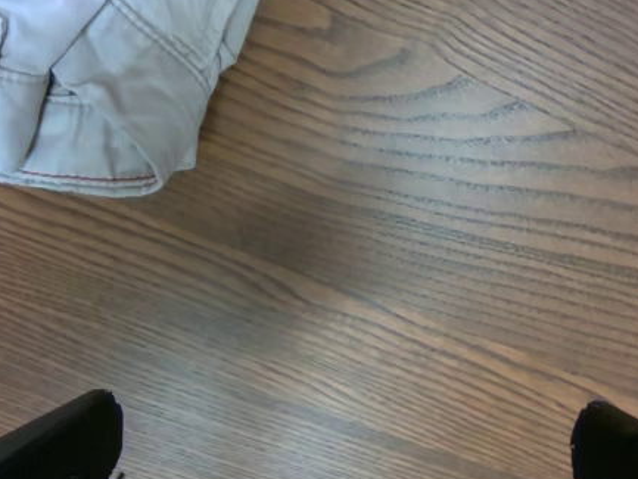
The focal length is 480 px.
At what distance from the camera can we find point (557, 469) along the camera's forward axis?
0.28 metres

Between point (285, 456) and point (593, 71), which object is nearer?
point (593, 71)

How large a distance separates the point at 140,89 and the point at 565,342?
0.800 feet

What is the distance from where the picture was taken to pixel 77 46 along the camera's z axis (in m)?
0.17

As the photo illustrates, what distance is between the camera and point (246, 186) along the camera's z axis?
0.784 ft

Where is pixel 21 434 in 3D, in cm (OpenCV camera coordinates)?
(-4.5, 3.0, 7.5)

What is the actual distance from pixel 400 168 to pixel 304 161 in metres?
0.05

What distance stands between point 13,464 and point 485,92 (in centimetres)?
22.7

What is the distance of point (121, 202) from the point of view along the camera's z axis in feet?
0.79

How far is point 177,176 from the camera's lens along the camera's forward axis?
0.24m

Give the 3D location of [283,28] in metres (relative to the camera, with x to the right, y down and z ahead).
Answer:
(-0.016, -0.097, 0.223)

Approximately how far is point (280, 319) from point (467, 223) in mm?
110

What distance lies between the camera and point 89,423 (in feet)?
0.28

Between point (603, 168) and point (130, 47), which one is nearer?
point (130, 47)

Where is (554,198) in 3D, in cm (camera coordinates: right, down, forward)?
(12.2, -2.1, 24.0)

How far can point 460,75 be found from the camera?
0.23 meters

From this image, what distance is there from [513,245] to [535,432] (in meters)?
0.12

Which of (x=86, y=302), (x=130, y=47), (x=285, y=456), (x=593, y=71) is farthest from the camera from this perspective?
(x=285, y=456)

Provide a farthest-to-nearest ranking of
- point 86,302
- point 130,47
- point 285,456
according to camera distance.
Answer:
point 285,456
point 86,302
point 130,47

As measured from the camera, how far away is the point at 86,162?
192 mm

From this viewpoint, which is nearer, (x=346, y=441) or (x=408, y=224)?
(x=408, y=224)

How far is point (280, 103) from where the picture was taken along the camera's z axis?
23.0 centimetres

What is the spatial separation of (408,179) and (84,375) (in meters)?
0.20
